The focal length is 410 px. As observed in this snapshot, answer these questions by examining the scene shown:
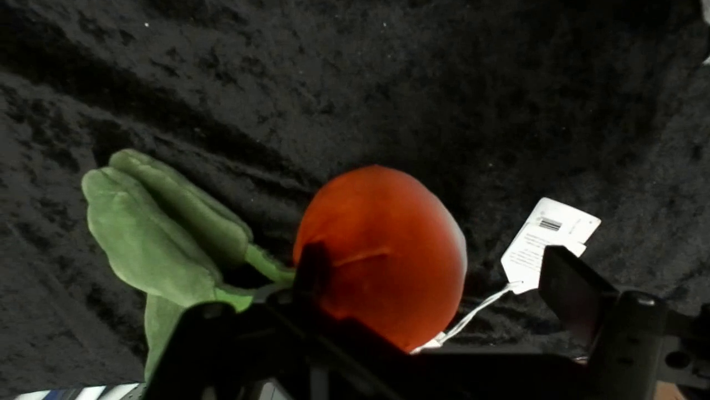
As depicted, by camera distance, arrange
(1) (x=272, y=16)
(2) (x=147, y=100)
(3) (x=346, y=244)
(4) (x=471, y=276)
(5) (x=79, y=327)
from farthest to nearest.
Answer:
(5) (x=79, y=327), (4) (x=471, y=276), (2) (x=147, y=100), (1) (x=272, y=16), (3) (x=346, y=244)

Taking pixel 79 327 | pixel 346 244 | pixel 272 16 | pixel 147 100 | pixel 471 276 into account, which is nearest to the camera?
pixel 346 244

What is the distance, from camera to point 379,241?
142 millimetres

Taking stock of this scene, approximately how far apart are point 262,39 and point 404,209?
0.10 meters

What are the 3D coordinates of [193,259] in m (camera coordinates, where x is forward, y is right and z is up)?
(0.186, -0.074, -0.026)

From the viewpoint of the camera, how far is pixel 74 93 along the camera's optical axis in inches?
7.52

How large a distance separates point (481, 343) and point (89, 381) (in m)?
0.27

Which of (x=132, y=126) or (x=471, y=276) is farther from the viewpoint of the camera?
(x=471, y=276)

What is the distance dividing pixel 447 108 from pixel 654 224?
0.12 meters

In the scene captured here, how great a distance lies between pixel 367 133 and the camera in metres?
0.19

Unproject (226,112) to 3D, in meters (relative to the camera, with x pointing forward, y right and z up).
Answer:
(0.190, -0.061, 0.042)

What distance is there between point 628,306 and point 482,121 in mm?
98

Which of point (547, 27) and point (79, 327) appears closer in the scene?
point (547, 27)

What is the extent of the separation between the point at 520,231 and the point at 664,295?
0.09 meters

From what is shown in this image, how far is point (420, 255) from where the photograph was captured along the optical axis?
0.465ft

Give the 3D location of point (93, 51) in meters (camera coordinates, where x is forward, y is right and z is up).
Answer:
(0.182, -0.118, 0.067)

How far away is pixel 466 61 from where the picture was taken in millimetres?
171

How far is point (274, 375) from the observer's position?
0.12 meters

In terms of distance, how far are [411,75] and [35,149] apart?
19.0 cm

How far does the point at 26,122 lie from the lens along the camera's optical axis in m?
0.20

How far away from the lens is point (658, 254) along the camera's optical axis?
0.673 ft

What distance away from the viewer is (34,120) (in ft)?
0.65

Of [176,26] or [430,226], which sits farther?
[176,26]
